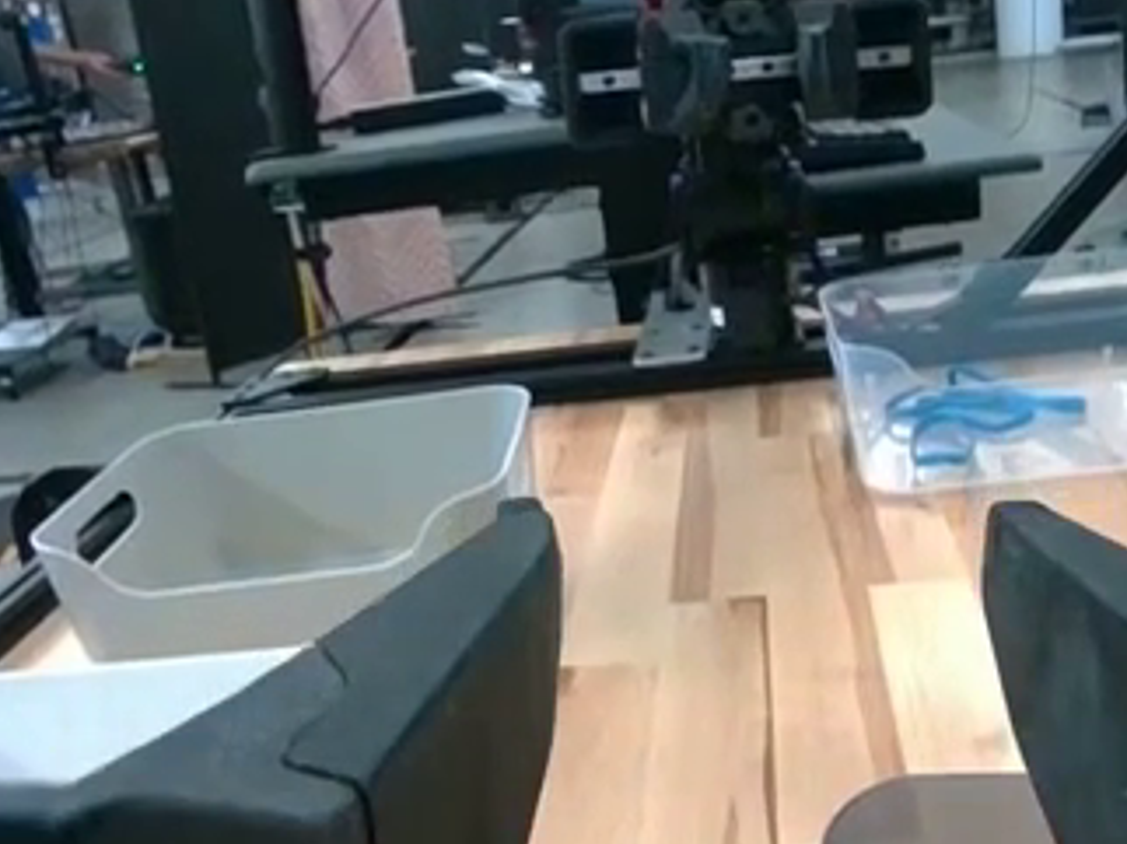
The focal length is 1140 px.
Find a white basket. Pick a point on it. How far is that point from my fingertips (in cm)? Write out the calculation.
Where the fingertips would meet: pixel (780, 549), depth ≈ 11.0 cm
White basket: pixel (288, 513), depth ≈ 57.8 cm
Ahead = object depth - fingertip depth = 57.8 - 11.0 = 46.8 cm
Right of the fingertips ≈ -20.7 cm
Down from the fingertips ≈ 6.4 cm
Distance = √(ahead² + right² + down²) = √(46.8² + (-20.7)² + 6.4²) = 51.6 cm
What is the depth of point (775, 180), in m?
0.706
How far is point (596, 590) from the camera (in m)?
0.518
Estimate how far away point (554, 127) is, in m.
1.134
